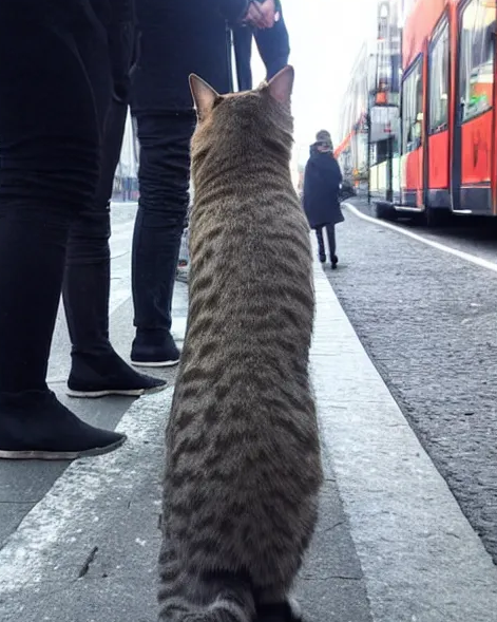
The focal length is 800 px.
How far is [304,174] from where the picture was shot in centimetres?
916

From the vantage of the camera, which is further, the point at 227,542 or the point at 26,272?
the point at 26,272

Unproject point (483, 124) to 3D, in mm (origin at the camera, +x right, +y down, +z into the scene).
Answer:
(2562, -2034, 8690)

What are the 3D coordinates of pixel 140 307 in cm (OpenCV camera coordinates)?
(-44, -1, 323)

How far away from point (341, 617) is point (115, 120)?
1.90m

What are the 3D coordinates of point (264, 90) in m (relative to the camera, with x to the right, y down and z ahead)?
(0.05, -0.67, 2.41)

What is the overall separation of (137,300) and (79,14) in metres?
1.37

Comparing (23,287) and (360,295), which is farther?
(360,295)

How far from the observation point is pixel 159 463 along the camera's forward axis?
85.8 inches

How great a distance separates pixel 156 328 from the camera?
3.23 m

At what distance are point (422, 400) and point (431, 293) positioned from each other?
303 cm

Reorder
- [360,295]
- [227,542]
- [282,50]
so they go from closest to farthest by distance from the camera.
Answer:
[227,542]
[282,50]
[360,295]

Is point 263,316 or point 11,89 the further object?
point 11,89

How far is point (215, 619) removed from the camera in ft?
4.04

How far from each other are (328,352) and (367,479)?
1562 mm

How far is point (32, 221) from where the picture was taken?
6.94 feet

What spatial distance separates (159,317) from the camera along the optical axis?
3230mm

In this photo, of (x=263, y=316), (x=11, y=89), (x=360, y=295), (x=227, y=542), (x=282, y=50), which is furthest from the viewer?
(x=360, y=295)

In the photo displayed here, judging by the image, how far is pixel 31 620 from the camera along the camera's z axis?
1.43 metres

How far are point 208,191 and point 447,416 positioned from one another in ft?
4.03

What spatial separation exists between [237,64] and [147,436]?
6.97 feet

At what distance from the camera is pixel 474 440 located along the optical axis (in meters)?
2.48

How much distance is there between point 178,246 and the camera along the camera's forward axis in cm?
339
